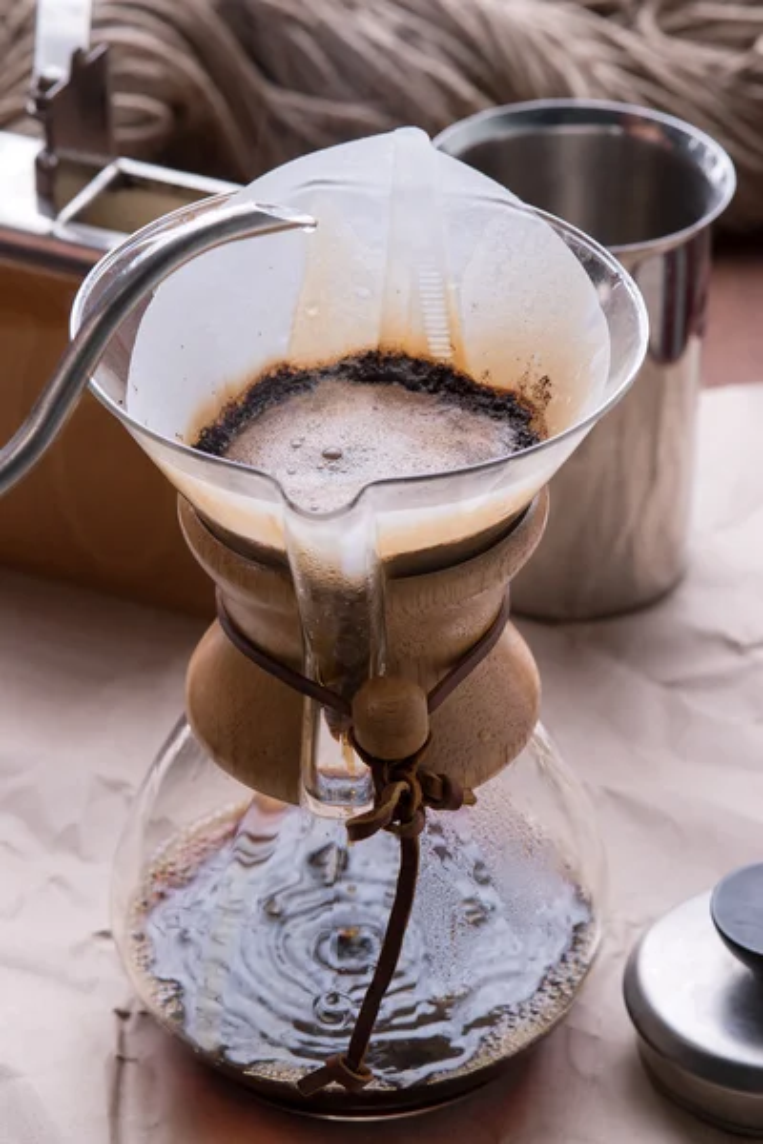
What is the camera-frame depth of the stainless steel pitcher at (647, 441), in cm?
93.4
